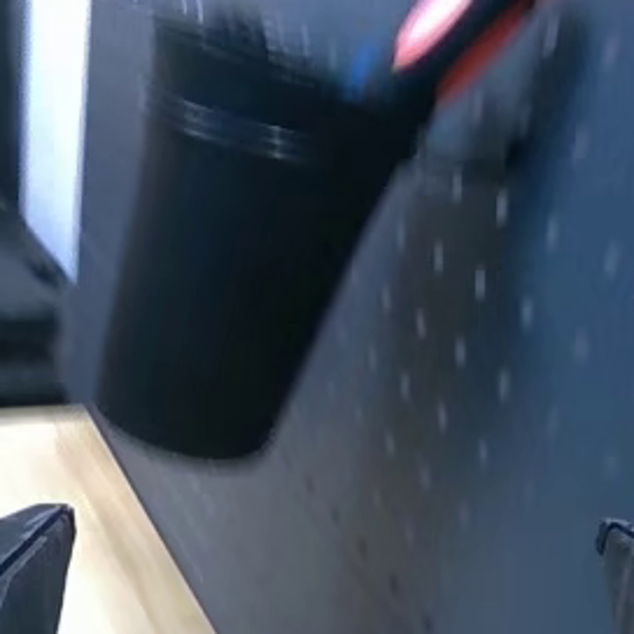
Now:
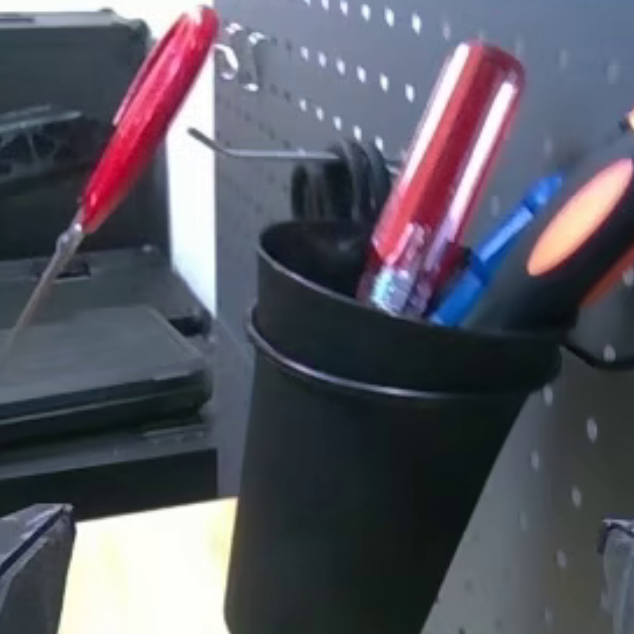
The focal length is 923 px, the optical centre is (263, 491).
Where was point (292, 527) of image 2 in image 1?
[172, 293]
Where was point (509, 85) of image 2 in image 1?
out of view
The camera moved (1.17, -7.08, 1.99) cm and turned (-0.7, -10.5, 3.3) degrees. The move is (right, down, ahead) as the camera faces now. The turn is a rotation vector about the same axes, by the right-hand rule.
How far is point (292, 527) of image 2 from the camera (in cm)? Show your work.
Same point in image 1: (172, 293)
Lens distortion: small
Without the rotation = (172, 293) rotated by (0.7, 10.5, -3.3) degrees = (330, 282)
Disparity in y = 282 - 527 = -245 px
Pixels from centre = 282 - 491 = -209 px
Depth = (focal length * move down - pixels from centre * move ahead) / disparity = (923 * (-7.08) - (-209) * 1.99) / (-245) = (-6534.84 - (-415.91)) / (-245) = -6118.93 / (-245) = 25.0 cm
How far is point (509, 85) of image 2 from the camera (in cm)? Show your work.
Same point in image 1: out of view, so can't triangulate
Estimated depth ≈ 24.9 cm
